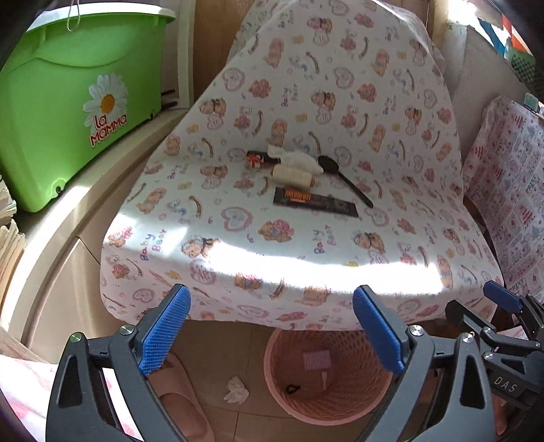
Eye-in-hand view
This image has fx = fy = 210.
At what distance from the camera does pixel (159, 85) appear? A rough figure will do. Reply in plain English. -> Pixel (159, 85) sits about 35 cm away.
Could you estimate how far pixel (167, 62) is from the camera? A rough figure will do. Reply in plain English. -> Around 35 cm.
How far away from the viewer does pixel (154, 190) sit? A rough figure will do. Reply in plain English. -> That's 24 cm.
what is distance between pixel (154, 190) and pixel (111, 128)
A rough figure will do. Reply in plain English. -> Best guess: 18 cm.
Distance from camera: which is greater, pixel (276, 262) or pixel (111, 128)? Reply in plain English. -> Pixel (111, 128) is further.
